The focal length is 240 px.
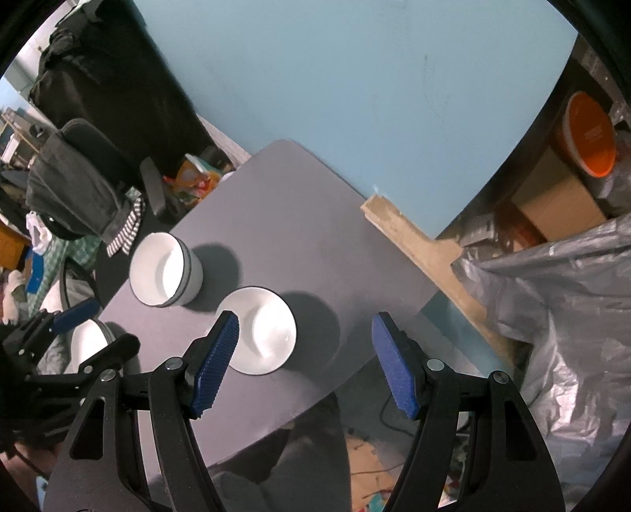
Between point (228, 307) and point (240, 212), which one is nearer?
point (228, 307)

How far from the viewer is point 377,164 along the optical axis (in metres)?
0.26

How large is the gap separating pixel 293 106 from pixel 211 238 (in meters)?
0.24

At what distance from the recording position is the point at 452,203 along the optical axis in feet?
0.67

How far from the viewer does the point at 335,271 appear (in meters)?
0.33

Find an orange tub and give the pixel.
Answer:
(589, 138)

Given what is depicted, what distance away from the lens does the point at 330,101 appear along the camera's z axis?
0.759 ft

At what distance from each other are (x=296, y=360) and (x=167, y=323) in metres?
0.22

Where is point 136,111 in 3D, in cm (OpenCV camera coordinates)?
(-66.8, -56.9, 65.4)

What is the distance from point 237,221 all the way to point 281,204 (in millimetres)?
76

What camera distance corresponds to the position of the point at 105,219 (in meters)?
0.65

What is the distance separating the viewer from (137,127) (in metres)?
0.71

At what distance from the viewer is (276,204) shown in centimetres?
37.4

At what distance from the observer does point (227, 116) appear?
578mm

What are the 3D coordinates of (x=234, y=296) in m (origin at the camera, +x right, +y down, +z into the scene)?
(-0.087, 0.050, 0.284)

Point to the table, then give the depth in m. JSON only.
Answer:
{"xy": [300, 221], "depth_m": 0.361}

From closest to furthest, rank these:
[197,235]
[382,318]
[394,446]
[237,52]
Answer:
[382,318]
[237,52]
[197,235]
[394,446]

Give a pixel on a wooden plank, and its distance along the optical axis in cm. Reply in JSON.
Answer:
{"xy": [413, 244], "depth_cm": 28.9}

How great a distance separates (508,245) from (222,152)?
46.39 inches

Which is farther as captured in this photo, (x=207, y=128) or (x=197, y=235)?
(x=207, y=128)
